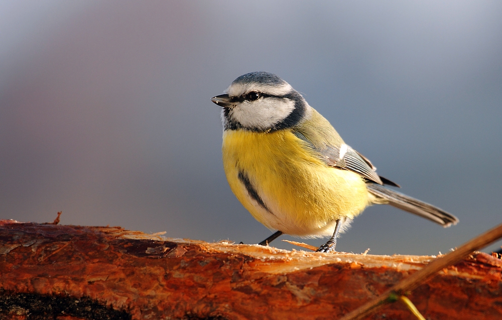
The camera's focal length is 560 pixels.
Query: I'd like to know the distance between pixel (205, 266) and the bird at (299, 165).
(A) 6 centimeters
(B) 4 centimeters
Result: (A)
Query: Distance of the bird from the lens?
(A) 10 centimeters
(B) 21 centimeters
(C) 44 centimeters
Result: (B)
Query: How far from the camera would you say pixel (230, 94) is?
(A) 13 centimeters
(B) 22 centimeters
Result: (B)
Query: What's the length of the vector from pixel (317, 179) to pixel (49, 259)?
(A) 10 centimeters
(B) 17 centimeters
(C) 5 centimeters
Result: (A)
